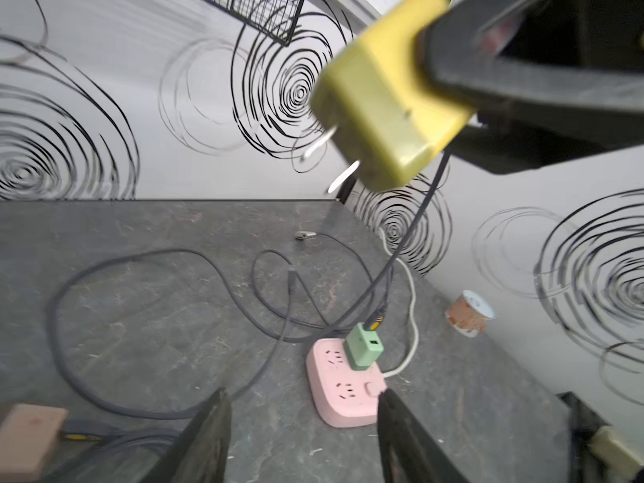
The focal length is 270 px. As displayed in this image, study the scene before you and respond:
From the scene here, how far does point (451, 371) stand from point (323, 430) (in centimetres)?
29.3

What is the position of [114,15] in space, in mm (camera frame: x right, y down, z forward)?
(-281, -286, 349)

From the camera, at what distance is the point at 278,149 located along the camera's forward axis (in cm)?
66.3

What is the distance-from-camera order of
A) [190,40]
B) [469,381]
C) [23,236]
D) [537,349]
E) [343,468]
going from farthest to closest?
1. [537,349]
2. [469,381]
3. [190,40]
4. [23,236]
5. [343,468]

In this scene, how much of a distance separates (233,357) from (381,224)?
2.141 ft

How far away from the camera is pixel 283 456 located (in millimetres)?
271

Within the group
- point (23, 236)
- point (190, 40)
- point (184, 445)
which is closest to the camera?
point (184, 445)

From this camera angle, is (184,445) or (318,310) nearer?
(184,445)

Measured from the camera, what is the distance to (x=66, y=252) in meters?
0.326

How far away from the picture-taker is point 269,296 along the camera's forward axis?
1.414ft

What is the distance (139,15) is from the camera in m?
0.366

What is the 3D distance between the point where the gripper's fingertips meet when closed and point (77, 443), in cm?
24.7

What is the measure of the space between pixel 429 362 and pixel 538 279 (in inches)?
13.91

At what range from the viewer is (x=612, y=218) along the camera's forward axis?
1.825 feet

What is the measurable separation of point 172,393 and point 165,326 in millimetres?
79

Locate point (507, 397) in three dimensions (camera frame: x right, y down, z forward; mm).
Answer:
(335, 265, 510)

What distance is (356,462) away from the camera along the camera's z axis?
30.0 cm

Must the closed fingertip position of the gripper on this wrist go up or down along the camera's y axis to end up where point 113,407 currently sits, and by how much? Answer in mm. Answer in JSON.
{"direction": "down", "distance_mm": 91}

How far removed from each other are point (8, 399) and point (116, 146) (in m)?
0.364

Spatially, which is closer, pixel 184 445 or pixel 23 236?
pixel 184 445

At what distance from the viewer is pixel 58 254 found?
31.9 centimetres

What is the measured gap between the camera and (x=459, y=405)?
0.441 meters

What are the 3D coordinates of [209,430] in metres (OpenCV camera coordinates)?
(-0.031, 0.049, 0.072)

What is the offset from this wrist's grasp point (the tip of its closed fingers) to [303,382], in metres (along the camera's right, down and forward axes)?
(-0.018, 0.118, 0.249)

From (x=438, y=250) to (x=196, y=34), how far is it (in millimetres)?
711

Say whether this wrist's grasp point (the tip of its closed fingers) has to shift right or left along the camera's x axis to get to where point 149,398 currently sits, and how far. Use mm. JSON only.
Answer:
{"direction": "left", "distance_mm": 163}
